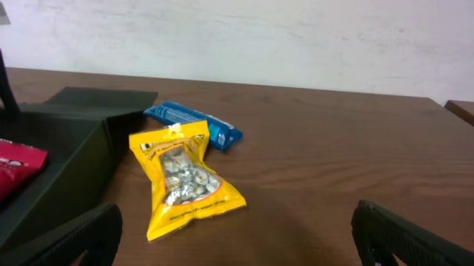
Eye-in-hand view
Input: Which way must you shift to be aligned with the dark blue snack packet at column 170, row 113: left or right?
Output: left
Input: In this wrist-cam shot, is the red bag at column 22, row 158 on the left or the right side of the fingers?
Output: left
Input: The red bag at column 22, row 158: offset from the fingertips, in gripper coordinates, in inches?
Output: left 11, down 3, forward 7
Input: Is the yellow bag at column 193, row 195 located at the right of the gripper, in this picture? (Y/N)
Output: N
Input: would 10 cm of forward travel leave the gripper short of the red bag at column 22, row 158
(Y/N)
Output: Y
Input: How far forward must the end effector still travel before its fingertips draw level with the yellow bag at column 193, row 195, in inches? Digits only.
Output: 6
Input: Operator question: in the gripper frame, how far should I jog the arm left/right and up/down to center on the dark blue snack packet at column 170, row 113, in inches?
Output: left 4, down 3
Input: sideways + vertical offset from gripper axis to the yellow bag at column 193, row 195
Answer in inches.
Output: left 2, down 4
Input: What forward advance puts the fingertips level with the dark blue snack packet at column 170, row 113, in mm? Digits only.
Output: 309
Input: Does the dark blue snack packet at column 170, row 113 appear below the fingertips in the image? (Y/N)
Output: N
